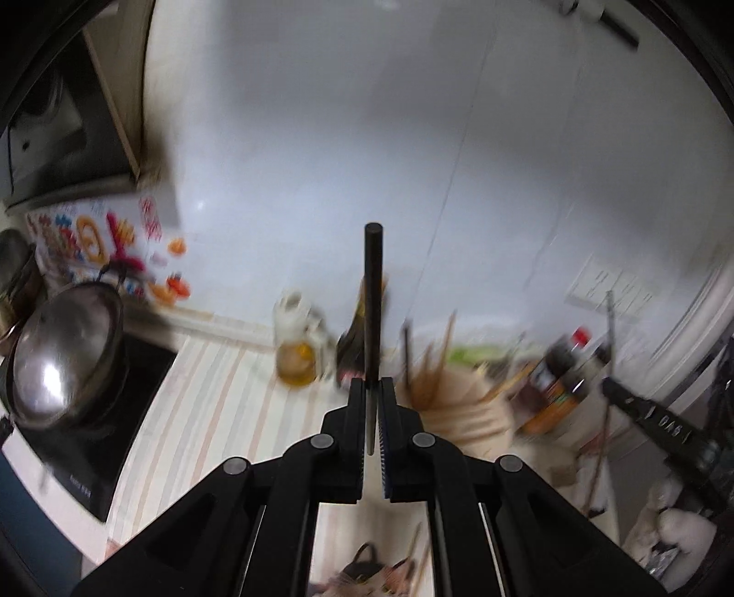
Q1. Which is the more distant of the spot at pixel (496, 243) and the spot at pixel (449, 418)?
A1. The spot at pixel (496, 243)

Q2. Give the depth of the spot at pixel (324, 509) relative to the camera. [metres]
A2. Around 0.377 m

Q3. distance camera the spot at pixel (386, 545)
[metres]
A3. Around 0.345 m

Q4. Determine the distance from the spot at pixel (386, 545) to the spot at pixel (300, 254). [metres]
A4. Around 0.497 m

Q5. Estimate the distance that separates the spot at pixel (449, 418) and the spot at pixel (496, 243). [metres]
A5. Around 0.259 m

